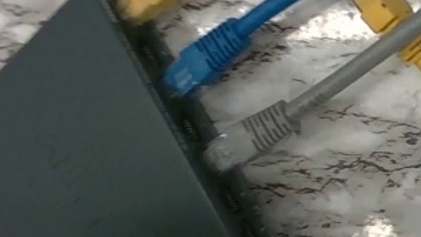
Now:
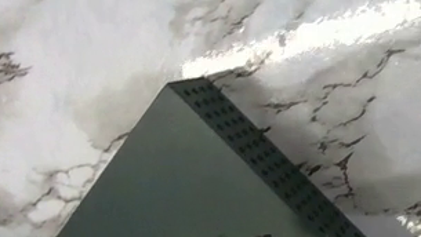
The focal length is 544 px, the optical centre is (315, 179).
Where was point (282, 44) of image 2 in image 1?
out of view
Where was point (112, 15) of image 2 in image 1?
out of view
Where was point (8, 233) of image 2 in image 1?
hidden
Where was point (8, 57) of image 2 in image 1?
out of view
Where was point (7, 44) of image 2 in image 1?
out of view
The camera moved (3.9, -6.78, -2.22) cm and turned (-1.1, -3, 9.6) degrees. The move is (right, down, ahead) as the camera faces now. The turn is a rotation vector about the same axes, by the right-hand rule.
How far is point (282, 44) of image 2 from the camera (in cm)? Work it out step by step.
In image 1: out of view, so can't triangulate
Depth by eye ≈ 17.4 cm
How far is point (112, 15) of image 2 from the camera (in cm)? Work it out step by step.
In image 1: out of view, so can't triangulate
Depth by eye ≈ 19.4 cm
